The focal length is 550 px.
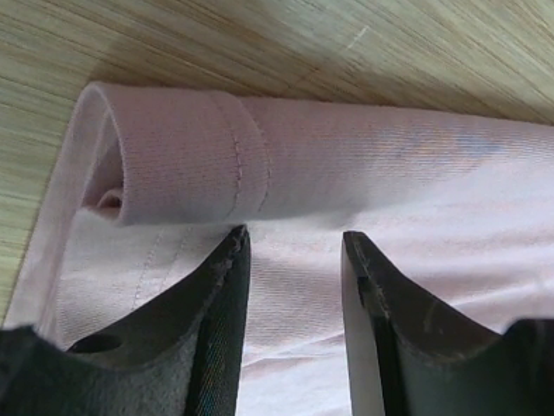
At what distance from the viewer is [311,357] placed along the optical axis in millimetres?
226

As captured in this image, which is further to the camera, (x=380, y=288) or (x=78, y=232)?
(x=78, y=232)

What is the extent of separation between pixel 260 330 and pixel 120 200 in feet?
0.292

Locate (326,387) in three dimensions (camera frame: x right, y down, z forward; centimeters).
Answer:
(2.3, 8.2, 25.8)

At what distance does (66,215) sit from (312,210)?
55 millimetres

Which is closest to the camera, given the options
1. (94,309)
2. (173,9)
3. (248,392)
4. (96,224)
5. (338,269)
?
(173,9)

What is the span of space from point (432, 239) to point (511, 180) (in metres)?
0.032

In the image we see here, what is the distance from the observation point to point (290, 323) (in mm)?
187

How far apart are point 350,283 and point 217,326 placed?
0.117ft

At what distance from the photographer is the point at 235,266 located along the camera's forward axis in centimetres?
11.8

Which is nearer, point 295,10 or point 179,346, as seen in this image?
point 179,346

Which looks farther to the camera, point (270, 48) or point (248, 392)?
point (248, 392)

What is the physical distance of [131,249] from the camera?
0.450ft

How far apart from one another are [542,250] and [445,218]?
0.066 metres

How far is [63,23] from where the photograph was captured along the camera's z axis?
0.093 m

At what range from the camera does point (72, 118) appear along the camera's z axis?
0.350 feet

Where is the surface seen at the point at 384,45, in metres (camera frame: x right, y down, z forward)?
(0.023, -0.035, 0.116)

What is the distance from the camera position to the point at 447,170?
0.138 m

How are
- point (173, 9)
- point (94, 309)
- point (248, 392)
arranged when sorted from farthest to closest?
point (248, 392)
point (94, 309)
point (173, 9)

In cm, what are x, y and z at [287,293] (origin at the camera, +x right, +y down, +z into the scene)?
(0.4, 2.7, 17.7)

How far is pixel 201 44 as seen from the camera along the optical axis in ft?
0.340

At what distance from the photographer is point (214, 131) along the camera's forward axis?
10.5cm

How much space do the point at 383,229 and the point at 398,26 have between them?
2.61 inches
